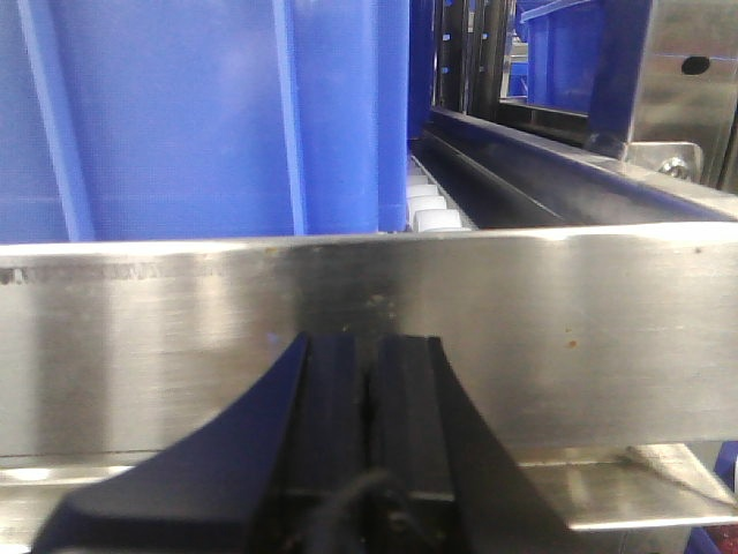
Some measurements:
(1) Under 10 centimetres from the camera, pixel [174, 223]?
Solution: no
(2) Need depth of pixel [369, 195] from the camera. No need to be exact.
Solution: 21 centimetres
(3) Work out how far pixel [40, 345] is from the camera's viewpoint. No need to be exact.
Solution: 17 centimetres
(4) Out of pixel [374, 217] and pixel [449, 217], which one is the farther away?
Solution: pixel [449, 217]
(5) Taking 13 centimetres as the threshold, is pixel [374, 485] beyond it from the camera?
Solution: no
